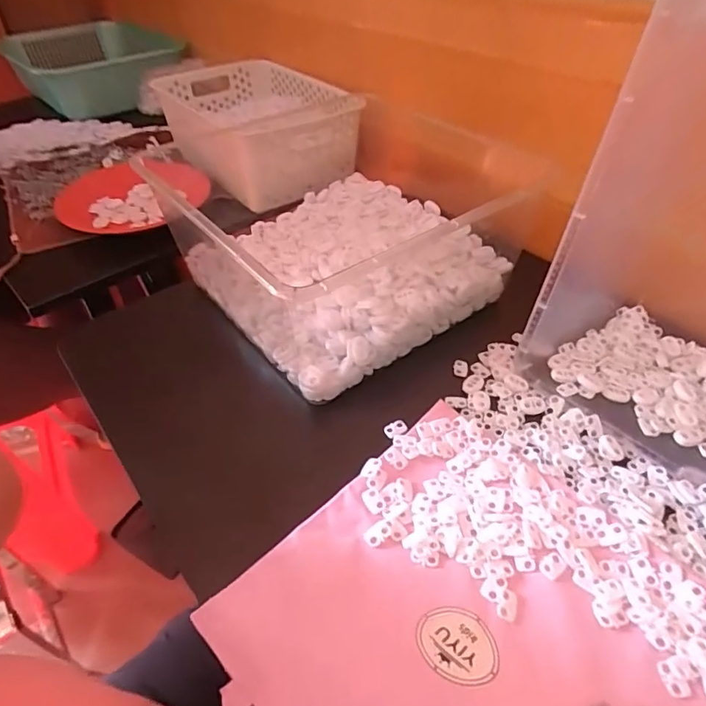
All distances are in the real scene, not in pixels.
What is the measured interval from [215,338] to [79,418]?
2.307 feet

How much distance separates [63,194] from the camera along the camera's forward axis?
0.687 metres

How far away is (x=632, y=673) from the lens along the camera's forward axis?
0.279 metres

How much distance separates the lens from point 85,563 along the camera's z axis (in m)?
1.032

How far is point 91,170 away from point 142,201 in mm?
130

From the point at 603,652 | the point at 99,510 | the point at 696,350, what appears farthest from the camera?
the point at 99,510

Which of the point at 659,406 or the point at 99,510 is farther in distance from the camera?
the point at 99,510

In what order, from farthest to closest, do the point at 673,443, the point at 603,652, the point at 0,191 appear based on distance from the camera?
the point at 0,191
the point at 673,443
the point at 603,652

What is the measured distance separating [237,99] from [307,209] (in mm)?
326

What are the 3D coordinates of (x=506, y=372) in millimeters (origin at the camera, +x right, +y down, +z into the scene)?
(138, 17, 443)

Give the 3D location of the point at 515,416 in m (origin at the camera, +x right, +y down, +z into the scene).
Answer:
(0.136, 0.053, 0.412)

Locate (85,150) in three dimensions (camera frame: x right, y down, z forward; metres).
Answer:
(-0.424, -0.321, 0.778)

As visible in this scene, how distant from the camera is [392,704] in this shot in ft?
0.835

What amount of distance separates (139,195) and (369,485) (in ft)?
1.720

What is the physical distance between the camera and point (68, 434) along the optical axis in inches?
49.72

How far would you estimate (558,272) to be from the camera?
1.272 ft

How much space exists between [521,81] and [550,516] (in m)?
0.687

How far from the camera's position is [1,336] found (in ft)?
2.631

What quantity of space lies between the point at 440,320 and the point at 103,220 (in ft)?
1.513

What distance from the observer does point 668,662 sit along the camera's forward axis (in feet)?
0.922

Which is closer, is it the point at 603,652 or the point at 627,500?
the point at 603,652

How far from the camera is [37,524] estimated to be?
1.036 m

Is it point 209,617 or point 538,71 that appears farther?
point 538,71
